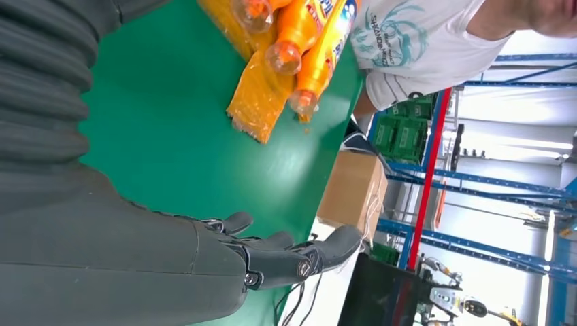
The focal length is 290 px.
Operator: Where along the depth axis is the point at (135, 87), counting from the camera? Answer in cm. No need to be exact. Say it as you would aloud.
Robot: Thirty-four centimetres
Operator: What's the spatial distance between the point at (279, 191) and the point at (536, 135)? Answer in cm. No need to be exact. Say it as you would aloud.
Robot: Six hundred five centimetres
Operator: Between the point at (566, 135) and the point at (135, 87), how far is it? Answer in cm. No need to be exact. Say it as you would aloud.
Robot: Six hundred fifty-three centimetres
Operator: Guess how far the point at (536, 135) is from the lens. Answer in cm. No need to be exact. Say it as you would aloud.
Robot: Four hundred ninety-one centimetres
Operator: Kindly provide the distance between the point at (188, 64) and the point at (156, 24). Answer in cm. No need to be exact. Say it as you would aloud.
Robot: Six centimetres
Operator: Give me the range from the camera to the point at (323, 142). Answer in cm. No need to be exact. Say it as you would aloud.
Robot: Seventy-six centimetres
